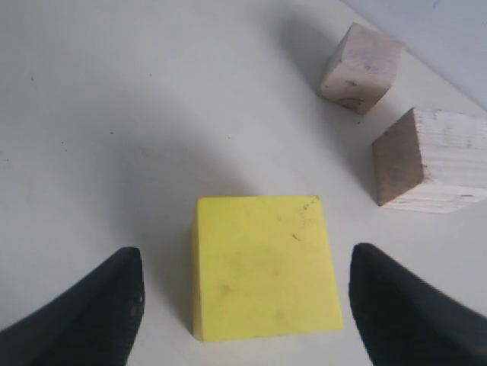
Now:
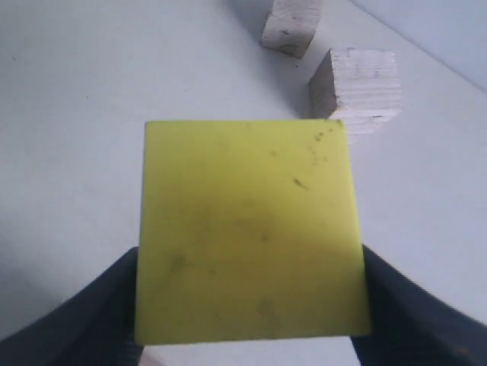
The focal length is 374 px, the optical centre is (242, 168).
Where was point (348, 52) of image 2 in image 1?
[435, 113]
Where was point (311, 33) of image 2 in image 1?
[385, 88]
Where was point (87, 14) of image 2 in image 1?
[123, 40]
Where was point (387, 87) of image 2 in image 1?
[483, 161]
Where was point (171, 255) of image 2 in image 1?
moved
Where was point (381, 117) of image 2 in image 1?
[472, 196]
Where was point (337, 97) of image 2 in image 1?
[424, 166]
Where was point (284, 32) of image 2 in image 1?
[352, 83]
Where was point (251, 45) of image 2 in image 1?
[307, 94]
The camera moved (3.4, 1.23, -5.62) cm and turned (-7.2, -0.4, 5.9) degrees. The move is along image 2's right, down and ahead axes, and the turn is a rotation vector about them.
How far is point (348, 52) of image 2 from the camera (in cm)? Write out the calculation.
In image 1: (435, 113)
Lens distortion: small
Corrected for the turn = (435, 113) rotated by (7.2, 0.4, -5.9) degrees = (435, 43)
Parallax in x = 435 − 348 = 87 px
Pixels from centre = 435 − 242 = 193 px
Depth = (focal length × move right − pixels from centre × move ahead) ÷ parallax = (374 × 3.4 − 193 × (-5.62)) ÷ 87 = (1271.6 − (-1084.66)) ÷ 87 = 2356.26 ÷ 87 = 27.1 cm
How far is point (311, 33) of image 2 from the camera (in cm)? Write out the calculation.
In image 1: (385, 88)
Lens distortion: small
Corrected for the turn = (385, 88) rotated by (7.2, 0.4, -5.9) degrees = (382, 22)
Parallax in x = 382 − 311 = 71 px
Pixels from centre = 382 − 242 = 140 px
Depth = (focal length × move right − pixels from centre × move ahead) ÷ parallax = (374 × 3.4 − 140 × (-5.62)) ÷ 71 = (1271.6 − (-786.8)) ÷ 71 = 2058.4 ÷ 71 = 29.0 cm
